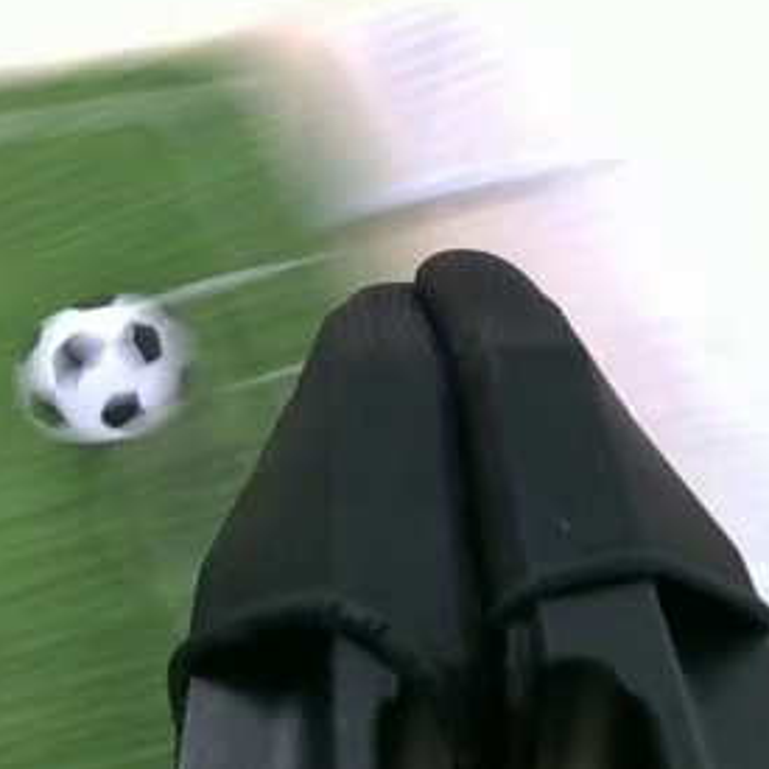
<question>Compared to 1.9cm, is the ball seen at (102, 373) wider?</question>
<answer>yes</answer>
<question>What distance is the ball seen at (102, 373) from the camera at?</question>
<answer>18.4cm</answer>
